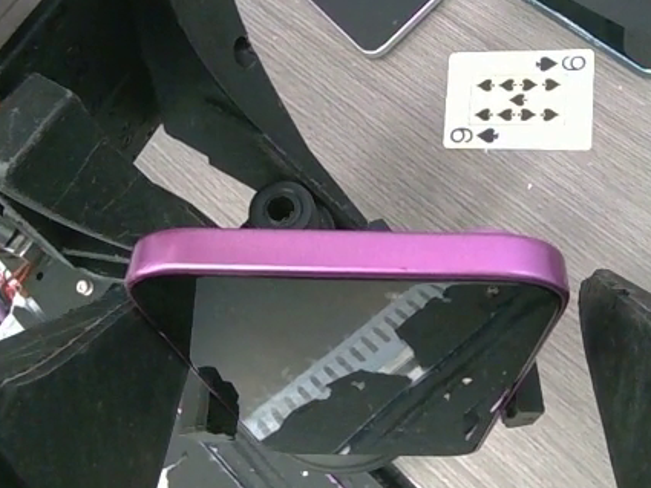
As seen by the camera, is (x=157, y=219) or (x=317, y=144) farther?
(x=317, y=144)

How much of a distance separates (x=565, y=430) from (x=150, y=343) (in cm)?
28.4

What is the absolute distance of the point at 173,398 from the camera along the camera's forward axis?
14.4cm

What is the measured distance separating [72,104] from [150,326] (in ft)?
0.153

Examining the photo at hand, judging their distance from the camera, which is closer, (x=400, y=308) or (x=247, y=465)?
(x=400, y=308)

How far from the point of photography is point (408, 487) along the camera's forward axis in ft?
1.246

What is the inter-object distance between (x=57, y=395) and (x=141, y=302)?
0.088ft

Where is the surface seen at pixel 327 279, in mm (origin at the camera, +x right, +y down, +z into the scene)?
(1, 6, 108)

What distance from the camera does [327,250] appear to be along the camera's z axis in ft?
0.356

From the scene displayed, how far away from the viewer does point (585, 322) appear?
144 millimetres

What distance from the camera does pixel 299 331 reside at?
0.123 metres

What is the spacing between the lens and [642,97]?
360mm

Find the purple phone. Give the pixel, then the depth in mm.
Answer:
[345, 366], 134 mm

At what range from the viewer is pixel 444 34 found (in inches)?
16.23

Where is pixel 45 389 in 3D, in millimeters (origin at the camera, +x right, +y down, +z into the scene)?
(-37, 19, 93)

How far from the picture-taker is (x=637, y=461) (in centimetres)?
11.1

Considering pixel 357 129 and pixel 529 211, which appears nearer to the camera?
pixel 529 211

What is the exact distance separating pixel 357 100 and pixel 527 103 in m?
0.109
